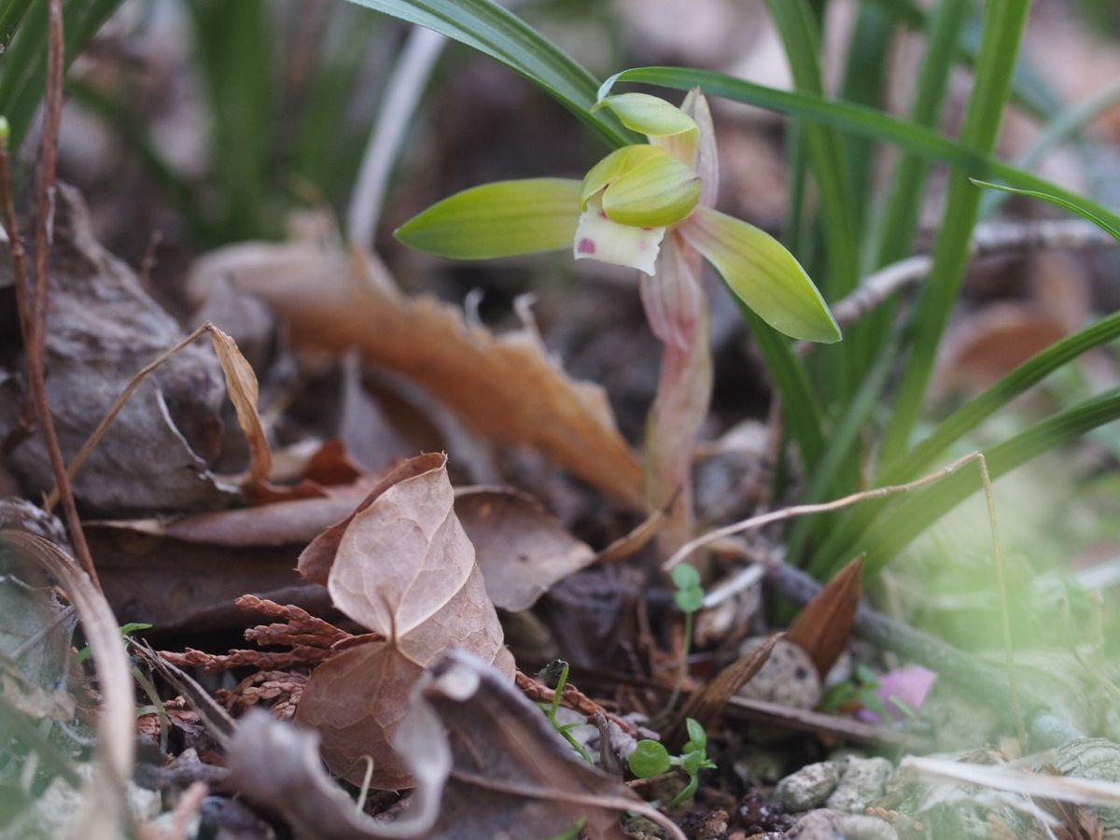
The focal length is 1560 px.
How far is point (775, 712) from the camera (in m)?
0.179
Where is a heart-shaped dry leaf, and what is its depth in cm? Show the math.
Location: (399, 605)
Opposite edges: (357, 779), (435, 455)
Apparent span = √((435 − 357)² + (779 − 455)²) = 333 px
True span ≈ 3.4 cm
Distance from the camera = focal length × true span / apparent span = 1560 × 3.4 / 333 = 15.9 cm
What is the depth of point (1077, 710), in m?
0.180
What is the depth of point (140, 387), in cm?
18.4
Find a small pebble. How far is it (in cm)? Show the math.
Location: (783, 677)
Opposite edges: (739, 651), (819, 696)
Apparent span = √((819 − 739)² + (696 − 651)²) = 92 px
True span ≈ 1.1 cm
Distance from the camera = focal length × true span / apparent span = 1560 × 1.1 / 92 = 18.7 cm
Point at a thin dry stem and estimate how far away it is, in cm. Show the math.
Location: (816, 509)
Opposite edges: (661, 567), (981, 459)
Apparent span = √((981 − 661)² + (567 − 459)²) = 338 px
True span ≈ 3.8 cm
Distance from the camera = focal length × true span / apparent span = 1560 × 3.8 / 338 = 17.5 cm
